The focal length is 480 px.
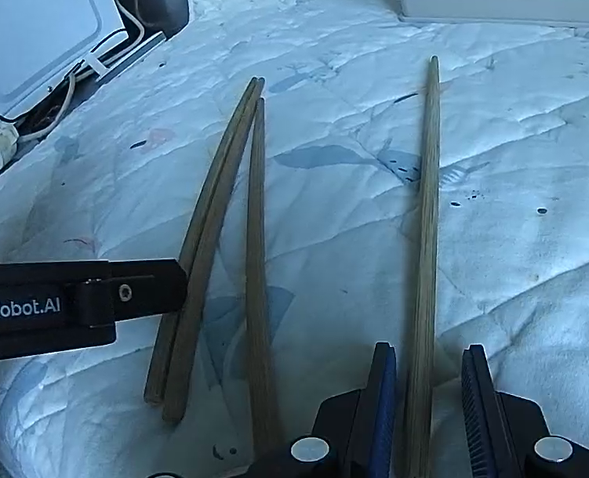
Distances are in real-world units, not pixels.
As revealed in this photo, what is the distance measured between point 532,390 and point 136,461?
0.388ft

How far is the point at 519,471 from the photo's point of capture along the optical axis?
0.068 metres

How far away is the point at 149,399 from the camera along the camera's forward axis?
15.1 cm

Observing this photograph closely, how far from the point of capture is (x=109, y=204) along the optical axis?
0.879 ft

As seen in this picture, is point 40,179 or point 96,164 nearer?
point 96,164

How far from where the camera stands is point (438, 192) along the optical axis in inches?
6.97

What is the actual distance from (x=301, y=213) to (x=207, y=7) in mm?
507

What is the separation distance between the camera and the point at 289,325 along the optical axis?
0.154 m

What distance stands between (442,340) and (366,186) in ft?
0.277

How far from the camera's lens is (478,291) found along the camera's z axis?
13.7 centimetres

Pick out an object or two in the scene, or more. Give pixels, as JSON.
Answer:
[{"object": "white appliance", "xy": [23, 18]}]

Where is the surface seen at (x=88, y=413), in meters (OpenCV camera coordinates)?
(-0.079, 0.061, 0.157)

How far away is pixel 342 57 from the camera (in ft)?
1.041

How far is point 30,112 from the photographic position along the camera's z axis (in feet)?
1.866

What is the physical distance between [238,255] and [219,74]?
23.0cm

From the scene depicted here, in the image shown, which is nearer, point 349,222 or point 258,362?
point 258,362

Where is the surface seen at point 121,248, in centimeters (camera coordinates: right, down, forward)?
(-8.6, 0.5, 22.8)

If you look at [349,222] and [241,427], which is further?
[349,222]
